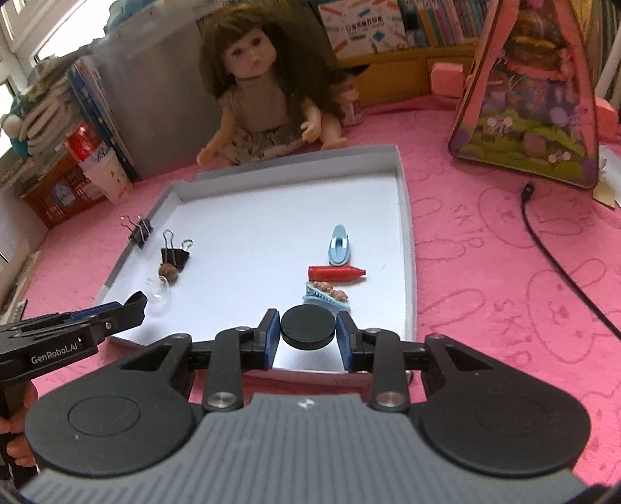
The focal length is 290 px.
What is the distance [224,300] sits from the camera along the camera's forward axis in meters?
0.24

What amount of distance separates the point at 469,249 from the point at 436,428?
0.20 metres

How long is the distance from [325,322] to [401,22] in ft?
1.41

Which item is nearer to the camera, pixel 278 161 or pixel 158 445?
pixel 158 445

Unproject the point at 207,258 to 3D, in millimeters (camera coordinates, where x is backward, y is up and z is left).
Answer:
(-287, -12, 102)

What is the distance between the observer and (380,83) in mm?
382

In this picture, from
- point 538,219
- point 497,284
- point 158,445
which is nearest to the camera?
point 158,445

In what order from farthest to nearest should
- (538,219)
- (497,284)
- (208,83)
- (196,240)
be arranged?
(208,83) → (196,240) → (538,219) → (497,284)

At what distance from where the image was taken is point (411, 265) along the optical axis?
0.18m

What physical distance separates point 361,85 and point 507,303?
36.5 centimetres

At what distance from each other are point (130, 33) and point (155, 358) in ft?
1.78

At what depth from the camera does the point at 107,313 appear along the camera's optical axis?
17.0 centimetres

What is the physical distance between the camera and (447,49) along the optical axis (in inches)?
13.02

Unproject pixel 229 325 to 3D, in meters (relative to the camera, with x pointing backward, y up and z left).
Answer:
(-0.227, -0.065, 0.064)

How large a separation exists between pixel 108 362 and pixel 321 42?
0.47 m

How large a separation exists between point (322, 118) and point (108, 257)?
368 millimetres

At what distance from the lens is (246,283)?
0.25 meters

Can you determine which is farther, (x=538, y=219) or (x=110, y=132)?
(x=110, y=132)

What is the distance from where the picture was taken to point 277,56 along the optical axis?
0.31 meters

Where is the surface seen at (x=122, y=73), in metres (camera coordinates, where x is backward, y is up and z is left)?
(-0.376, 0.316, 0.334)

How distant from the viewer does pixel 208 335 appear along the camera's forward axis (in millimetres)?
226

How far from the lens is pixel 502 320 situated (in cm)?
16.4

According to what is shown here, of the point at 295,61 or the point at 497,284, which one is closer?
the point at 497,284
